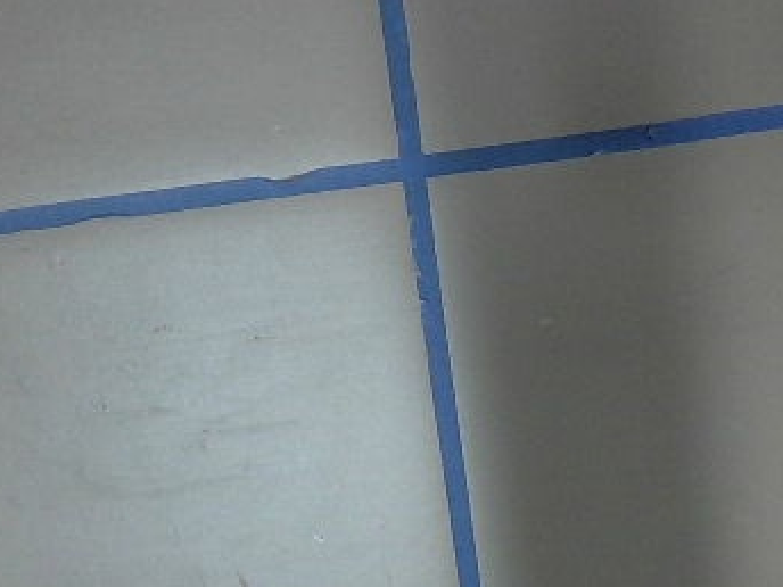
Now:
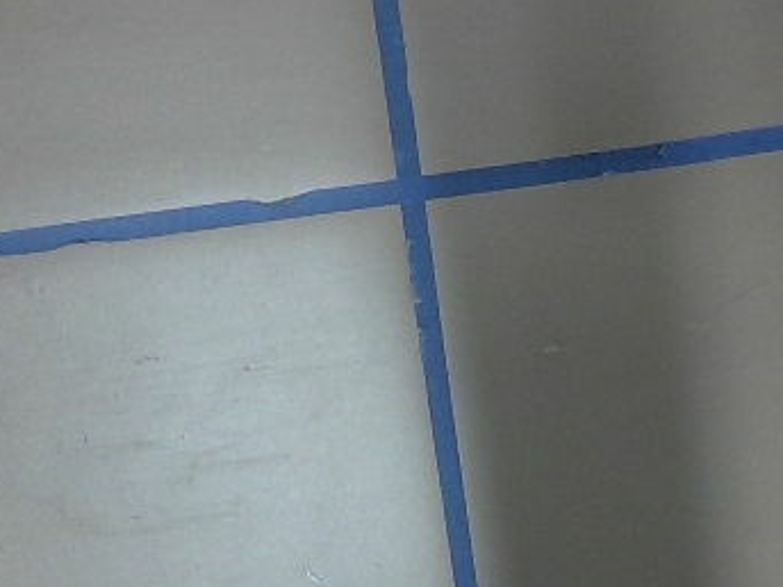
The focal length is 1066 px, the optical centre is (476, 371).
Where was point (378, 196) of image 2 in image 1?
[382, 174]
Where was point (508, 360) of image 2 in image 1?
[505, 331]
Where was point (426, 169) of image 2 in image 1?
[427, 148]
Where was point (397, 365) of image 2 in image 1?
[399, 335]
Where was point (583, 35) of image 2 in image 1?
[576, 21]
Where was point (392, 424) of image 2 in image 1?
[395, 392]
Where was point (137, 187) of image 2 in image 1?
[154, 165]
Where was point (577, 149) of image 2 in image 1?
[570, 129]
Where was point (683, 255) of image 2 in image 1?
[671, 231]
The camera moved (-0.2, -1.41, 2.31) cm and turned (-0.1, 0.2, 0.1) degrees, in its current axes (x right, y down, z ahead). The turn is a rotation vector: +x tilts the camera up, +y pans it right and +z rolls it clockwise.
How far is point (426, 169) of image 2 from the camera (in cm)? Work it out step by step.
Same point in image 1: (427, 148)
Lens distortion: small
Without the rotation = (427, 148) rotated by (0.1, -0.2, -0.1) degrees = (423, 146)
Parallax in y = 146 - 169 = -23 px
Pixels from centre = 146 - 371 = -225 px
Depth = (focal length × move down - pixels from centre × move ahead) / parallax = (1066 × (-1.41) - (-225) × 2.31) / (-23) = (-1503.06 - (-519.75)) / (-23) = -983.31 / (-23) = 42.8 cm
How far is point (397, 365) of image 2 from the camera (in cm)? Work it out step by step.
Same point in image 1: (399, 335)
Lens distortion: small
Without the rotation = (399, 335) rotated by (0.1, -0.2, -0.1) degrees = (395, 333)
Parallax in y = 333 - 365 = -32 px
Pixels from centre = 333 - 371 = -38 px
Depth = (focal length × move down - pixels from centre × move ahead) / parallax = (1066 × (-1.41) - (-38) × 2.31) / (-32) = (-1503.06 - (-87.78)) / (-32) = -1415.28 / (-32) = 44.2 cm
